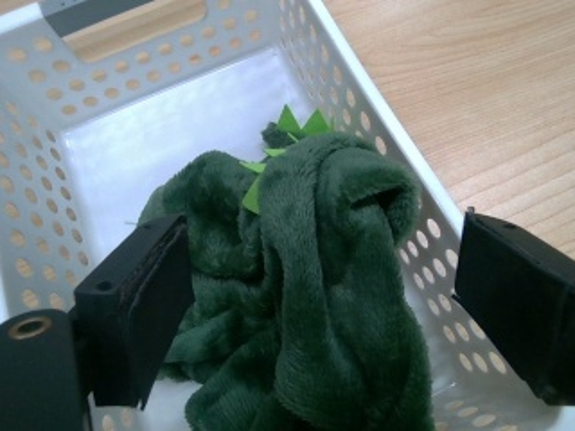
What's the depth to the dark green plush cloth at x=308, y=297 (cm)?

11.9 cm.

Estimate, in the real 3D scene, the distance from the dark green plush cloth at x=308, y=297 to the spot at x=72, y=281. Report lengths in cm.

13.4 cm.

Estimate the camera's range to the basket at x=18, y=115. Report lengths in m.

0.210 m.

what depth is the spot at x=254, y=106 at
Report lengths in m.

0.250 m.

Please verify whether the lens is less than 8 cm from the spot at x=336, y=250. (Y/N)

N.

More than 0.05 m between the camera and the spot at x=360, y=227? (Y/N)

Y.

